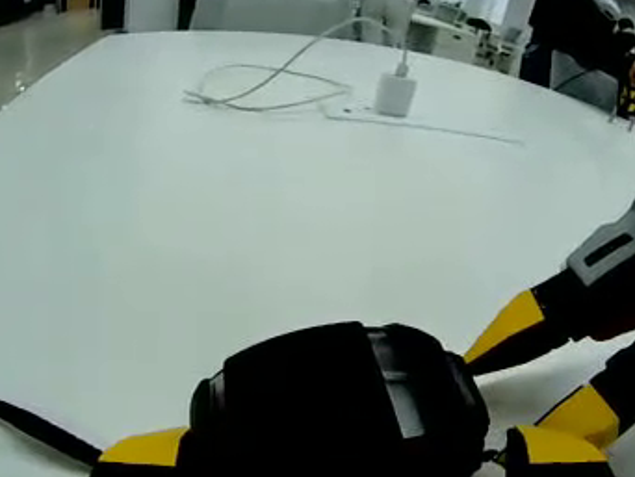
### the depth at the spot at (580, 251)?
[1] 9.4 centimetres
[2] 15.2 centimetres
2

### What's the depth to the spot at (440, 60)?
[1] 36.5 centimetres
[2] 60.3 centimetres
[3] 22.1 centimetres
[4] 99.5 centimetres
4

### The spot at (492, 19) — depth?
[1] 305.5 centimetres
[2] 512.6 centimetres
2

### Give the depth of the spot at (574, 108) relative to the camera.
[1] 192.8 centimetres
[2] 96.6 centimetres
2

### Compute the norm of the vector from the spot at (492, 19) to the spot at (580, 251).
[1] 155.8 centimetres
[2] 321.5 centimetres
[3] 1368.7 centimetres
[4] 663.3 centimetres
4

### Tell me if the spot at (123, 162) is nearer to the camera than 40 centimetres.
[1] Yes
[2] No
1

